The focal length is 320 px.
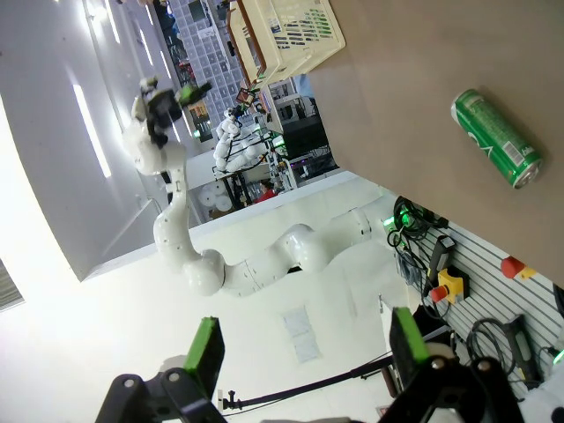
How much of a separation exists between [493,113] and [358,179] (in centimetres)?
168.6

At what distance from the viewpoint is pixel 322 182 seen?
2086 mm

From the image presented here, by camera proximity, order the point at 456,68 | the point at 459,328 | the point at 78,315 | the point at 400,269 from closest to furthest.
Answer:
the point at 456,68, the point at 459,328, the point at 400,269, the point at 78,315

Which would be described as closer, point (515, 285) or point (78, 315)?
point (515, 285)

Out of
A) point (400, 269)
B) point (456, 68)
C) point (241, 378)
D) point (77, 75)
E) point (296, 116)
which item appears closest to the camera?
point (456, 68)

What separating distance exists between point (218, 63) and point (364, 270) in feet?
19.655

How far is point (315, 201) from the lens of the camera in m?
1.968

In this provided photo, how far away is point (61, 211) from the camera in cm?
197.3

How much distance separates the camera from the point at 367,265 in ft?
7.347

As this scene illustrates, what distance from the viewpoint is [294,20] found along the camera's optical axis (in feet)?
2.041

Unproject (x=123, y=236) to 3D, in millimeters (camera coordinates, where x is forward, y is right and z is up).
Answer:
(2887, -1564, -166)

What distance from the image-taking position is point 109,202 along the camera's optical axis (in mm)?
2809

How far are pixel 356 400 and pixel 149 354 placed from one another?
5.778ft

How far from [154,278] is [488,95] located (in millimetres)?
2090

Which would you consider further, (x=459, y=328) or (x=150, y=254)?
(x=150, y=254)

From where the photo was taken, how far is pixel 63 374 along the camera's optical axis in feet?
6.932

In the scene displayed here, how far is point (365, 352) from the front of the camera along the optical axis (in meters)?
2.533

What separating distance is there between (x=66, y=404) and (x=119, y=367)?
990 millimetres

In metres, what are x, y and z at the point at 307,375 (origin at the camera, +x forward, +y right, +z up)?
(2.496, 0.222, -1.332)

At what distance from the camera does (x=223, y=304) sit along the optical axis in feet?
7.016

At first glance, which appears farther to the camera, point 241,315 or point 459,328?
point 241,315

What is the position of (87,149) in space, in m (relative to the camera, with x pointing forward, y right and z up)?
(2.621, -1.868, 0.678)

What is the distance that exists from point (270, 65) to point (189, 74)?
6.748 meters
